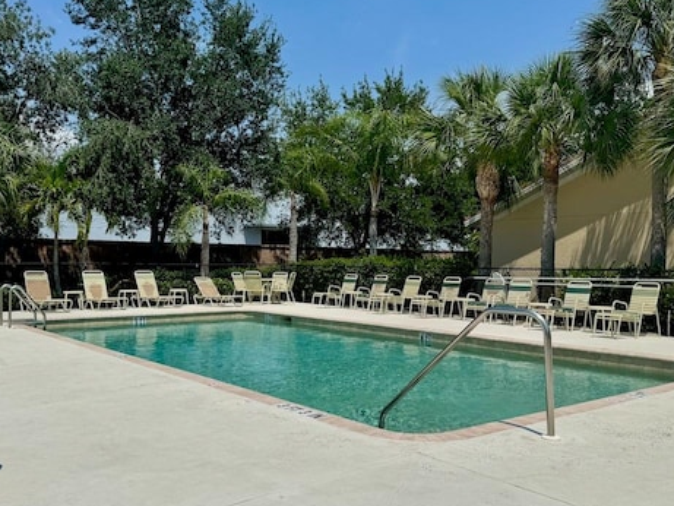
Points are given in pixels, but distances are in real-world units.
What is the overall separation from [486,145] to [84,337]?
10.4 meters

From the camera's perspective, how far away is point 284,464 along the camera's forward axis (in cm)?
450

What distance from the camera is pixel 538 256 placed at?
20.3 metres

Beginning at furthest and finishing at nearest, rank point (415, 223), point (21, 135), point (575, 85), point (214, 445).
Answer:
1. point (415, 223)
2. point (21, 135)
3. point (575, 85)
4. point (214, 445)

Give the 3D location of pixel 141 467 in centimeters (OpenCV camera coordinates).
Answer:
(-137, 150, 444)

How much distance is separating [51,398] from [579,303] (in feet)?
35.2

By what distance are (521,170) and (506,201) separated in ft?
3.63

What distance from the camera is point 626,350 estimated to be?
1062 centimetres

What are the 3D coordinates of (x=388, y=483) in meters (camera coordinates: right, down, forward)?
(0.33, 1.49, 4.13)

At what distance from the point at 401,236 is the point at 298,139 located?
422 inches

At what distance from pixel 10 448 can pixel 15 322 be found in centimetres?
1060

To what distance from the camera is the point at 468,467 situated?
4489mm

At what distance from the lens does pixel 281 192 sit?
2427 centimetres

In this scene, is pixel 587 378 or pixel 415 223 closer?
pixel 587 378

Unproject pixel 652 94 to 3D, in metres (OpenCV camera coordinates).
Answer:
(7.18, -3.60, 15.00)

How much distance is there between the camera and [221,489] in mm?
3985

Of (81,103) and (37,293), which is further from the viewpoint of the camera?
(81,103)

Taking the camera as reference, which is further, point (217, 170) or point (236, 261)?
point (236, 261)

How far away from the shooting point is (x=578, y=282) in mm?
14668

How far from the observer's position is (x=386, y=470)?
14.4 feet

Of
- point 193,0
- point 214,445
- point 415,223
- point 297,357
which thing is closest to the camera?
point 214,445

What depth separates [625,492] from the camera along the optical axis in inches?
159

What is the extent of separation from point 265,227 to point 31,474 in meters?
26.9
